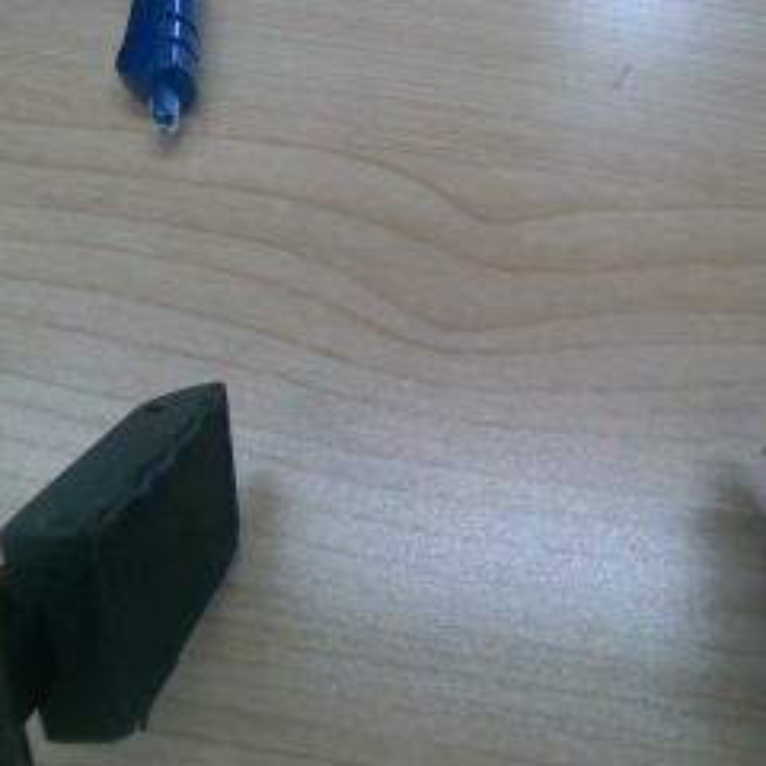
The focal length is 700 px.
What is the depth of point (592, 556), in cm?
10.2
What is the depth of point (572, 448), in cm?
11.0
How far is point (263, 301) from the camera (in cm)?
12.3
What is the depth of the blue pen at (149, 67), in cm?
14.0
